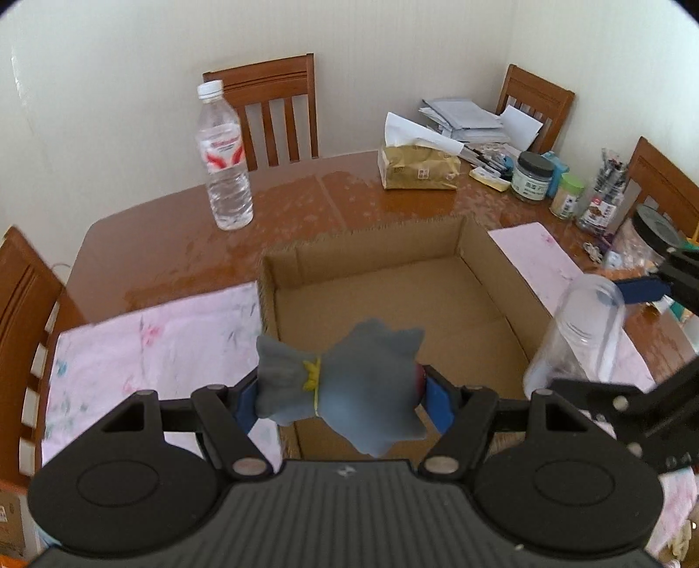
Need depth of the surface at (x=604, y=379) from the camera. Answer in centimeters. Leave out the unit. 12
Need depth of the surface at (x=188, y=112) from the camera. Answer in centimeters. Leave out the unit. 94
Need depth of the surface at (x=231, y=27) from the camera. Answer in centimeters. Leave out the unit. 76
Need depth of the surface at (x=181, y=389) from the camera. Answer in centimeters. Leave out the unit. 29
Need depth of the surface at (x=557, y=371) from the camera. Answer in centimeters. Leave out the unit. 13
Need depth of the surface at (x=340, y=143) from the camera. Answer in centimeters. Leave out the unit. 125
